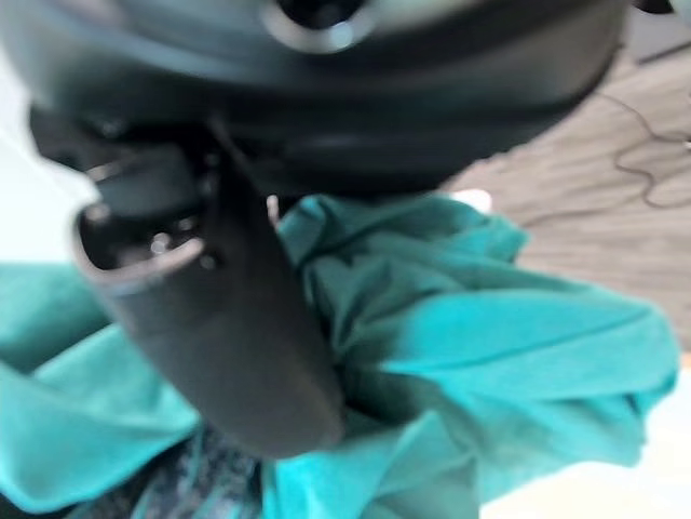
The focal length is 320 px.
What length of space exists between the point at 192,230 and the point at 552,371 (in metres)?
0.10

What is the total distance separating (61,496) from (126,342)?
39 millimetres

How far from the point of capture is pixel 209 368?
6.8 cm

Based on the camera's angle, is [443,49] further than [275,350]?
No

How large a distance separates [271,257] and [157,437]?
6.0cm

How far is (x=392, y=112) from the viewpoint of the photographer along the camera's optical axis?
61 mm

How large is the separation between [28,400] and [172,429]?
34mm

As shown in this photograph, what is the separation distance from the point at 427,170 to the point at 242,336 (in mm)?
62

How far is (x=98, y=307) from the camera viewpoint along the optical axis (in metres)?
0.10

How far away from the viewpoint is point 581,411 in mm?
110

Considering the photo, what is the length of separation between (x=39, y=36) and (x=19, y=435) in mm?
86

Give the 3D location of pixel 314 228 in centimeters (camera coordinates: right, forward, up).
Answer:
(-0.9, 9.8, 1.3)

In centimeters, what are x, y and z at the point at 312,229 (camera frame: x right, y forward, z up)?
(-1.0, 9.8, 1.2)

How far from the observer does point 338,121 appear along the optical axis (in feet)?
0.20

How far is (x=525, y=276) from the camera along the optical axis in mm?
102

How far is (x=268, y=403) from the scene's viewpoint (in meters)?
0.08

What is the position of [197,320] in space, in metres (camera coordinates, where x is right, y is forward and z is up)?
(-0.028, 0.062, -0.010)

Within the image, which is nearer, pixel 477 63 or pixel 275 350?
pixel 477 63

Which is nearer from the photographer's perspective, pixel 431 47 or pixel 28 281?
pixel 431 47

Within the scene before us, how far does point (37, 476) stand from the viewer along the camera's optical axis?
0.08m

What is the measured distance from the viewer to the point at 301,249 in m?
0.10
